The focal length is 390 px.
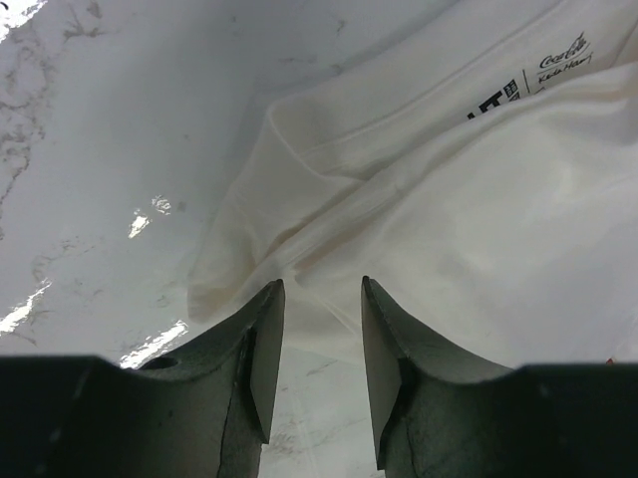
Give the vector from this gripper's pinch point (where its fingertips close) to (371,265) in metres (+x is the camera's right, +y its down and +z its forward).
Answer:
(0.021, -0.008, 0.016)

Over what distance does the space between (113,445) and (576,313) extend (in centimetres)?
29.8

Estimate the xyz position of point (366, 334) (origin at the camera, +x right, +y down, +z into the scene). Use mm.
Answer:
(14, 31, 130)

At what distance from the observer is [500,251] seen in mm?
190

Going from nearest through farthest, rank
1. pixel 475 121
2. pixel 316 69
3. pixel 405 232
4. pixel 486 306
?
1. pixel 316 69
2. pixel 475 121
3. pixel 405 232
4. pixel 486 306

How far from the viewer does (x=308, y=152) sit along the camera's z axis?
0.131 m

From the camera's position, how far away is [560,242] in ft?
0.663

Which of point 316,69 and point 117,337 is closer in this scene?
point 316,69

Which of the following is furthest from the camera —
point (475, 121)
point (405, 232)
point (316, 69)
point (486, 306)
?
point (486, 306)

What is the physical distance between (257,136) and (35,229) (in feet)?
0.253

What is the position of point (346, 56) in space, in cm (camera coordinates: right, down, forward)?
(0.7, -5.6, 11.8)

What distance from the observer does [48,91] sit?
0.333 feet

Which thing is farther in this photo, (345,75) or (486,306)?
(486,306)

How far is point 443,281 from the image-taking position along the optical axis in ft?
0.613

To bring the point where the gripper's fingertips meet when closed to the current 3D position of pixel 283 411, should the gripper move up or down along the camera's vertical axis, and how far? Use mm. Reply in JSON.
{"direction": "down", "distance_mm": 88}

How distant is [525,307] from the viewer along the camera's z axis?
0.232 metres

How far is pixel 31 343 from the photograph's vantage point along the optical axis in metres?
0.151

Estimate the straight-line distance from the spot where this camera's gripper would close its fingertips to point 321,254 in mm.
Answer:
14

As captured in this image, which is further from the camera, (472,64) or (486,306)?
(486,306)

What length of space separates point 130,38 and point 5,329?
11.8 centimetres

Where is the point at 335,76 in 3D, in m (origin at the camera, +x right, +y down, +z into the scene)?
(0.003, -0.051, 0.121)

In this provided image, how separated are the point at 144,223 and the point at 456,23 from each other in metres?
0.121

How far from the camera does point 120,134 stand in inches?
4.47

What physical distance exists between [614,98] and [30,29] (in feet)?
0.589

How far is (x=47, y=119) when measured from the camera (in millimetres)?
105

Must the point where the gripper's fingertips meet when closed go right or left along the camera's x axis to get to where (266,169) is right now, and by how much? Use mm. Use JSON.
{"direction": "left", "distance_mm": 18}

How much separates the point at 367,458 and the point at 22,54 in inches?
13.90
